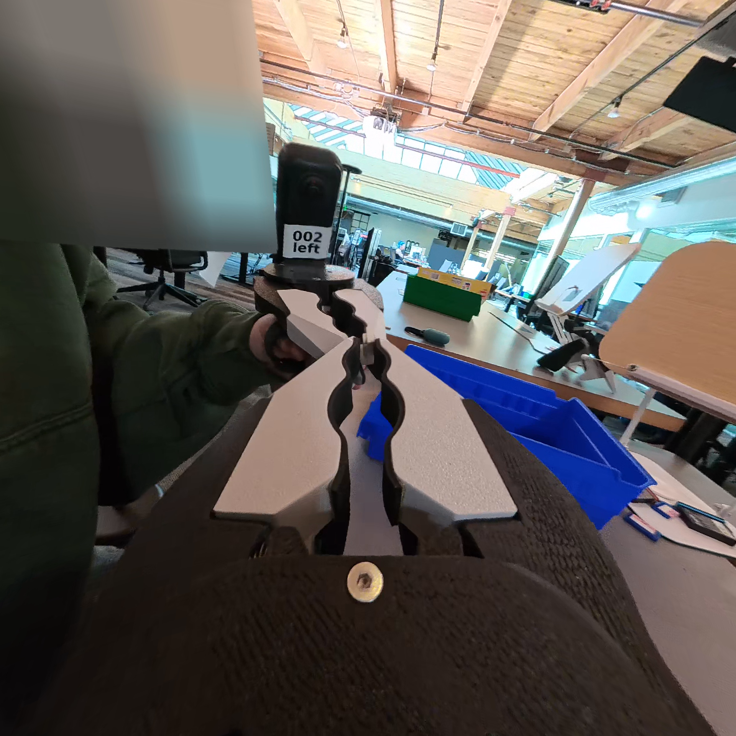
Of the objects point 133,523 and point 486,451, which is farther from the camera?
point 133,523

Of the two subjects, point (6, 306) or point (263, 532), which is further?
point (6, 306)

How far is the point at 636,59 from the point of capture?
3.363 m

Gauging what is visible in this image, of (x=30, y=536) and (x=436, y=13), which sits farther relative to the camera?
(x=436, y=13)

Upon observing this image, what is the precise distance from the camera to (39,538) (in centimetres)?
20.2

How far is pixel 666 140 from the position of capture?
4595mm

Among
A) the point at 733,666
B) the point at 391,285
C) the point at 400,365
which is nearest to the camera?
the point at 400,365

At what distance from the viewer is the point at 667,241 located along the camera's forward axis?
485.5 cm

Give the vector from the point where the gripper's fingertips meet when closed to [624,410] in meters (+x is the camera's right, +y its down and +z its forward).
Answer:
(0.534, 0.102, 0.490)

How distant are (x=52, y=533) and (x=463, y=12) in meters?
5.247

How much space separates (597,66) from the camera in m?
3.410

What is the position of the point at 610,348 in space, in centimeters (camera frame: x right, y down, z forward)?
(42.3, -3.4, 53.8)

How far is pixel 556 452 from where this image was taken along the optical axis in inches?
12.19

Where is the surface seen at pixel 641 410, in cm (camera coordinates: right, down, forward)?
(45.8, 7.1, 51.7)

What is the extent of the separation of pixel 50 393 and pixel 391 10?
5371mm

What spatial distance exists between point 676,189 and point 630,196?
67.3cm

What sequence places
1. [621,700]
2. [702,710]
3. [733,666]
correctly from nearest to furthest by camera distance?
[621,700] → [702,710] → [733,666]

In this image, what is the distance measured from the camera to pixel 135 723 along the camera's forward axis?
0.123 ft

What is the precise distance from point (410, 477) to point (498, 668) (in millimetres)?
35

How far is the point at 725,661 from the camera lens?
0.259 m

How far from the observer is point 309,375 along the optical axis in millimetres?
107

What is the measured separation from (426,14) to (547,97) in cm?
208.4

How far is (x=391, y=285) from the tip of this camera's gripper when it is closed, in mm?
1494

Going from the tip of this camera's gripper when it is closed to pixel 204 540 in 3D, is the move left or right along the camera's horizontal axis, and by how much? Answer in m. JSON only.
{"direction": "left", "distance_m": 0.031}

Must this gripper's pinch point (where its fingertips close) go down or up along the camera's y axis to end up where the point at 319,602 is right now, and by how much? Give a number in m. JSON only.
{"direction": "down", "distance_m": 0.050}

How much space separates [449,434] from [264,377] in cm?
24.7

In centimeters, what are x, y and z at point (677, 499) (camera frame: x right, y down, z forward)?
(45.8, 19.5, 45.7)
